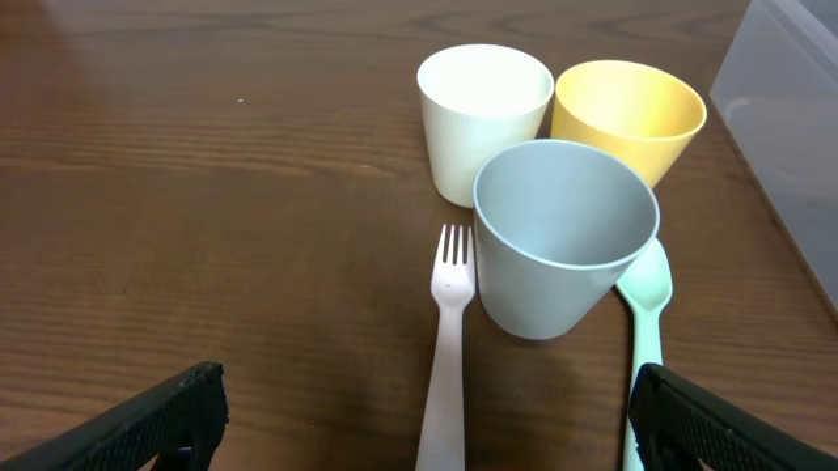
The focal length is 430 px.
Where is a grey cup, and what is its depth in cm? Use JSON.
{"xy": [566, 204], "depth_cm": 21.9}
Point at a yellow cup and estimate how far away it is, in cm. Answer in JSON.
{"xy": [630, 111], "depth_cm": 25.8}
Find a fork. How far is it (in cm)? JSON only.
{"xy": [452, 279], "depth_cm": 24.9}
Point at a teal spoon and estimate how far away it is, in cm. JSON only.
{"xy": [644, 283], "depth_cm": 23.7}
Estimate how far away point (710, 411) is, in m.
0.070
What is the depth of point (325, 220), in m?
0.285
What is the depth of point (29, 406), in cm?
20.9
